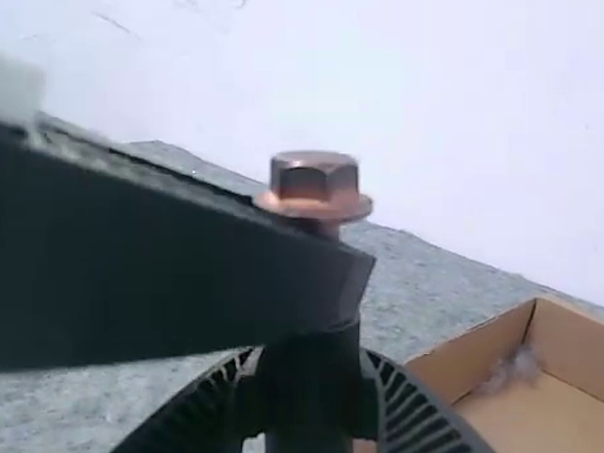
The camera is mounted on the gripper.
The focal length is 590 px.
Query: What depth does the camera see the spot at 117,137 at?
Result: 787mm.
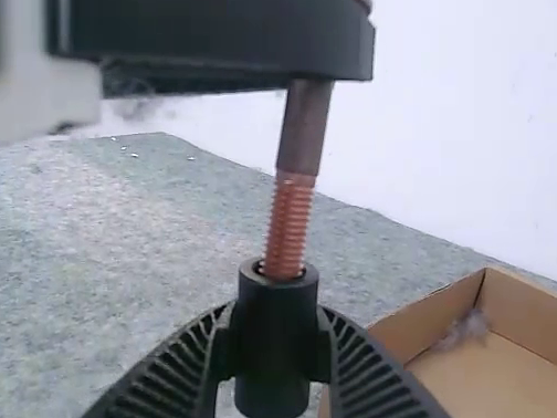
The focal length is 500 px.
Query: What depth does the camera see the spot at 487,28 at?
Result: 413mm.
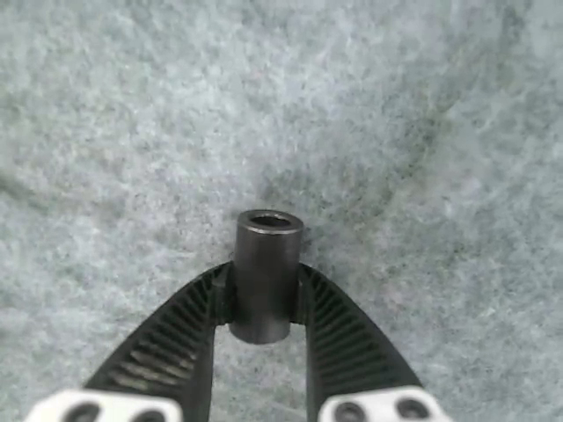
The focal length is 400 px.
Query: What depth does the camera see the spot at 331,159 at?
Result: 120mm.
